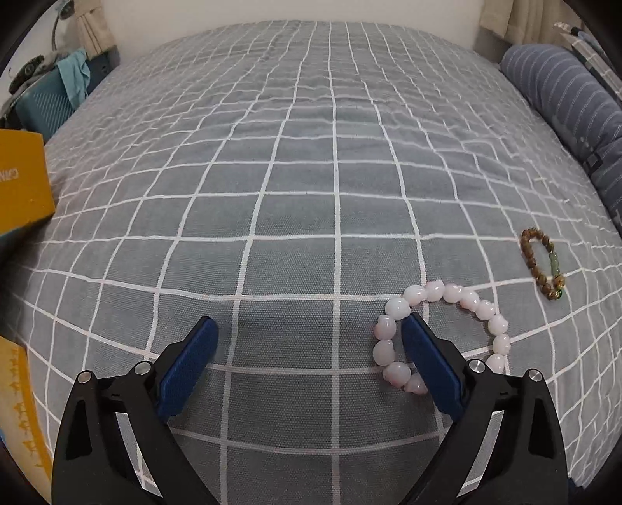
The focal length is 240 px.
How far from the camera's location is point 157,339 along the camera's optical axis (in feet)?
0.333

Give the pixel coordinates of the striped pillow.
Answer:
(571, 96)

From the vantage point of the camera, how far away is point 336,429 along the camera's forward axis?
0.267ft

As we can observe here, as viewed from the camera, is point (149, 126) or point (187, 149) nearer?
point (187, 149)

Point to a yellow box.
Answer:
(21, 186)

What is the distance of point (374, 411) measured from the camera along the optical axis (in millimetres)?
85

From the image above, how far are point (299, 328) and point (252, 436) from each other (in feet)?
0.184

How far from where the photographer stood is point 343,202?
15.1 centimetres

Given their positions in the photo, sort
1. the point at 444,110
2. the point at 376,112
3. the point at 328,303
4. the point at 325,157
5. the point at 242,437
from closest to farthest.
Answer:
the point at 242,437 → the point at 328,303 → the point at 325,157 → the point at 376,112 → the point at 444,110

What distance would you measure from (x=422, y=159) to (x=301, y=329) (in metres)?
0.175

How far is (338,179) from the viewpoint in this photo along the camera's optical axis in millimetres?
163

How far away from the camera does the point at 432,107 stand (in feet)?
0.853

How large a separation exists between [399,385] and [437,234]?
0.096m

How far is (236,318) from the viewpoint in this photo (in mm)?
110

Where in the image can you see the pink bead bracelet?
(447, 333)

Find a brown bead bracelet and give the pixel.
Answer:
(543,268)

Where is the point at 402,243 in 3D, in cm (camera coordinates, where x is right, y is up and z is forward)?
(5.5, 0.7, 13.4)

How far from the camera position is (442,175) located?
0.173 metres

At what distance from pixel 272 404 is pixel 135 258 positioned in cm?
12.2

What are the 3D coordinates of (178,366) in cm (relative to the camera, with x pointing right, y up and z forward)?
(-4.6, -3.9, 6.9)

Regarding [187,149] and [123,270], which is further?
[187,149]

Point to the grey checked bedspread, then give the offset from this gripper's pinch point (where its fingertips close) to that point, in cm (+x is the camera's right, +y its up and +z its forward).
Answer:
(294,216), offset (-0.9, 5.8, 1.3)
